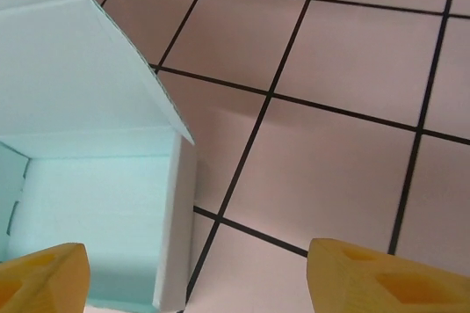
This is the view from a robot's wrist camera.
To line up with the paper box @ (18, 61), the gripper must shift left.
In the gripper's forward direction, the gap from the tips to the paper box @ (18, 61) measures 8.6 centimeters.
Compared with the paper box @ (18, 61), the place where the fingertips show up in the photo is lower.
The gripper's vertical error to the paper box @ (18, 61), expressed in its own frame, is 3.1 centimeters up.
